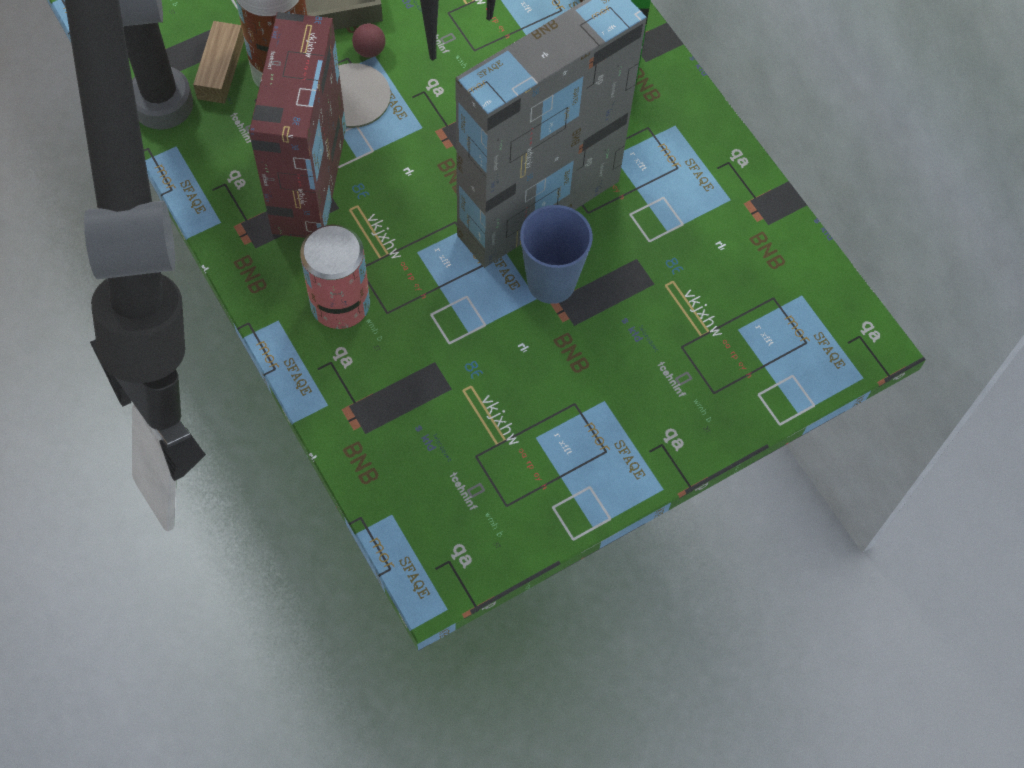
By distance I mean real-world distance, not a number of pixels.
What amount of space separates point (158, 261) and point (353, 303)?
1.603 feet

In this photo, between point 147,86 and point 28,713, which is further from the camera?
point 28,713

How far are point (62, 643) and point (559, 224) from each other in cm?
124.4

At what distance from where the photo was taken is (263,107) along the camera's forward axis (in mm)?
1566

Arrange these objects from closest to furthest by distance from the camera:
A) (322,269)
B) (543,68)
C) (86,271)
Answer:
(543,68) < (322,269) < (86,271)

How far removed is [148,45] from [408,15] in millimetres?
346

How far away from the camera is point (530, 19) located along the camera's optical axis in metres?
1.877

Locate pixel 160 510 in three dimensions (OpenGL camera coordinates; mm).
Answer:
(-334, -120, -1451)

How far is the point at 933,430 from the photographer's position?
212.5 centimetres

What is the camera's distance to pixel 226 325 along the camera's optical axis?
2693 mm

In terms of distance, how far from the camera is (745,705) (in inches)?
95.90

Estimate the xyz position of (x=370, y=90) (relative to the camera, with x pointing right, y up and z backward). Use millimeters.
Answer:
(-169, 350, -1821)

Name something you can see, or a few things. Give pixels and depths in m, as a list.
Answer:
- ball (368,40): 1.813 m
- cup (554,245): 1.703 m

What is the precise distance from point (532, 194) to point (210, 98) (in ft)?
1.405

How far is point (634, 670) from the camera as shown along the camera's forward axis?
8.053 feet

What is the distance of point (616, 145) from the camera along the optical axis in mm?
1699

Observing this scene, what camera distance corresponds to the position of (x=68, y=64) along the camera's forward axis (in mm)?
2916

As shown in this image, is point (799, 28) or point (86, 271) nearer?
point (799, 28)
